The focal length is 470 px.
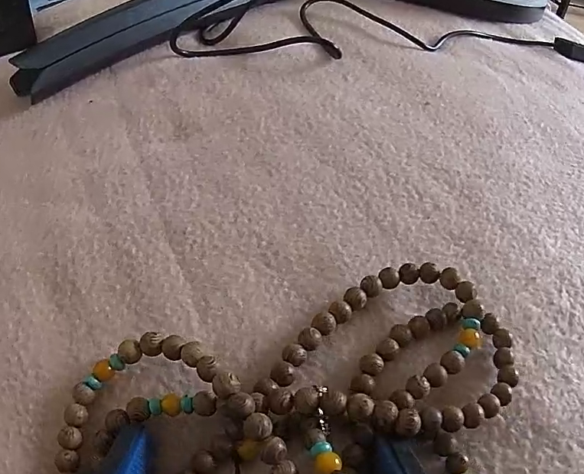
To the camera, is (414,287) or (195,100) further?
(195,100)

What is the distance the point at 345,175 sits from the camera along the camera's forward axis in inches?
6.99

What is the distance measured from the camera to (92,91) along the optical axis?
20.8 centimetres

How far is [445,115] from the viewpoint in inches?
8.43

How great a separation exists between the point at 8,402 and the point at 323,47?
0.23m

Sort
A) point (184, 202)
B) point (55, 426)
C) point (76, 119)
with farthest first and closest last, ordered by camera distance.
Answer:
1. point (76, 119)
2. point (184, 202)
3. point (55, 426)

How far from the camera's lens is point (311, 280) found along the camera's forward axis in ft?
0.47

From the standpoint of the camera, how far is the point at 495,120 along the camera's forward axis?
218 millimetres

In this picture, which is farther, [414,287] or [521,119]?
[521,119]

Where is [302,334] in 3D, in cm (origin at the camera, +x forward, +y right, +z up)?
(12.9, 0.3, -2.7)

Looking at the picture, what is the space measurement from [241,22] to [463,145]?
0.15 meters

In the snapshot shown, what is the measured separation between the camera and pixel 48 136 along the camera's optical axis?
0.606 feet

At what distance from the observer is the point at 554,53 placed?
299 mm

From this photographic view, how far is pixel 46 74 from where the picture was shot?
19.5 cm

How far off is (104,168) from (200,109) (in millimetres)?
51

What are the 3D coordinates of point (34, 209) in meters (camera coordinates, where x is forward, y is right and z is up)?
(0.156, -0.094, 0.013)

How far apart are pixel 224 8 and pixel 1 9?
0.13 meters

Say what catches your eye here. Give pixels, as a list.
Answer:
- long brown wooden bead strand (294,417)
